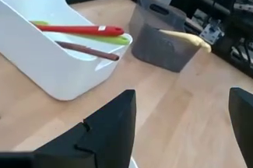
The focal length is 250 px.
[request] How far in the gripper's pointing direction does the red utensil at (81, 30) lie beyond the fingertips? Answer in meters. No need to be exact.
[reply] It's 0.26 meters.
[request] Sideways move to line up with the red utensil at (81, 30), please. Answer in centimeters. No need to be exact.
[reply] 12 centimeters to the left to line up with the red utensil at (81, 30).
